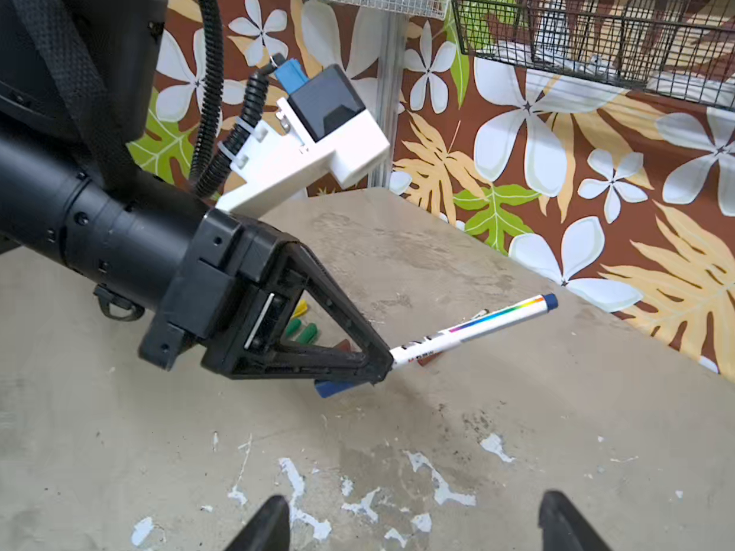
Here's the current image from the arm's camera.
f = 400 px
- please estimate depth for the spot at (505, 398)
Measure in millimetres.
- 395 mm
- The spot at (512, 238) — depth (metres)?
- 0.701 m
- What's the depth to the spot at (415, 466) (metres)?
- 0.328 m
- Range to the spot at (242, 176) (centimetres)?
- 20.9 cm
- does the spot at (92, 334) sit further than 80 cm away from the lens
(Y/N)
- N
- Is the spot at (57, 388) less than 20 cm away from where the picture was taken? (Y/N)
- N
